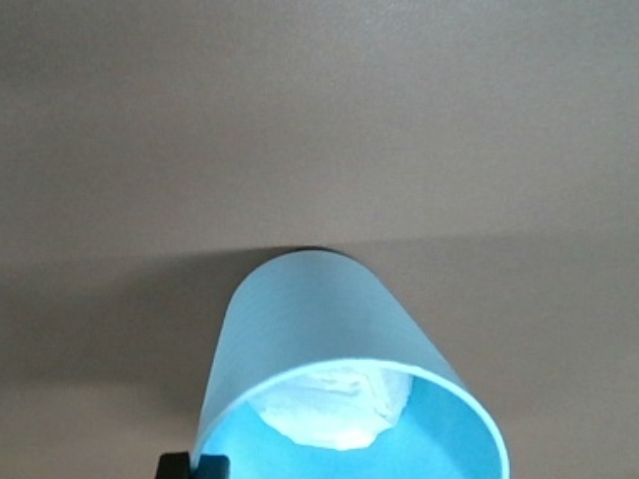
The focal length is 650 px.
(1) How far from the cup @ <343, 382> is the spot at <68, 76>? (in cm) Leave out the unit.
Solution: 12.4
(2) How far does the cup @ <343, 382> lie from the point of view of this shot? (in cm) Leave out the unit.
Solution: 20.4
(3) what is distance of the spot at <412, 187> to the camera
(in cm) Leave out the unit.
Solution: 21.0
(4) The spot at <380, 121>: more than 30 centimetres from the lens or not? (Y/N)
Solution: N
